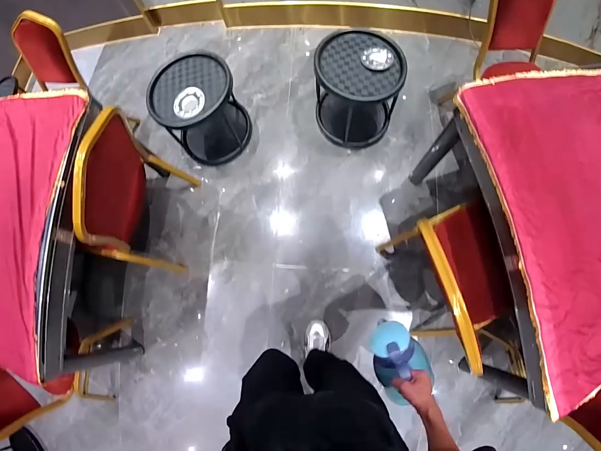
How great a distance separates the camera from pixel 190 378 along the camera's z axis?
52.53 inches

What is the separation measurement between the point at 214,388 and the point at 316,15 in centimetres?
204.3

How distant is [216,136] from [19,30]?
1.09 meters

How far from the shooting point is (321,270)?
4.776ft

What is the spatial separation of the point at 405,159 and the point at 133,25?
1868 mm

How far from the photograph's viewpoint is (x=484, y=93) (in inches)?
31.00

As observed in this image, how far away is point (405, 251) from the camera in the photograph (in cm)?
145.7

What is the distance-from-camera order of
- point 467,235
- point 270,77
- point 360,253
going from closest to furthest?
1. point 467,235
2. point 360,253
3. point 270,77

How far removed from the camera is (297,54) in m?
1.64

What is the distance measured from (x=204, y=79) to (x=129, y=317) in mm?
1128

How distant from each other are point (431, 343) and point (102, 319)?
150.4 cm

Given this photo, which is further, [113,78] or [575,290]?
[113,78]

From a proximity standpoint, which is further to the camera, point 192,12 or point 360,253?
point 192,12

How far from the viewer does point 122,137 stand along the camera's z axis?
2.840 feet

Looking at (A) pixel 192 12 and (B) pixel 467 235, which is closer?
(B) pixel 467 235

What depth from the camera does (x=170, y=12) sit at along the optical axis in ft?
5.44

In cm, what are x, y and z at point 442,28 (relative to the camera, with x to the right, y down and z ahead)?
(82.8, -108.7, 155.5)

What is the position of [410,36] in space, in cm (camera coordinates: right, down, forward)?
(61.9, -100.7, 156.4)

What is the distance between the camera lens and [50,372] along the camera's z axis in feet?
2.39

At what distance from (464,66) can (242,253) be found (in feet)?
5.00

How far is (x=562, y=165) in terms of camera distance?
0.70m

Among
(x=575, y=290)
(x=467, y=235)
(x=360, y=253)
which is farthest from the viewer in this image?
(x=360, y=253)

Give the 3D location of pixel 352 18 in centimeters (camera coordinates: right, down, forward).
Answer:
(32.4, -121.2, 171.2)
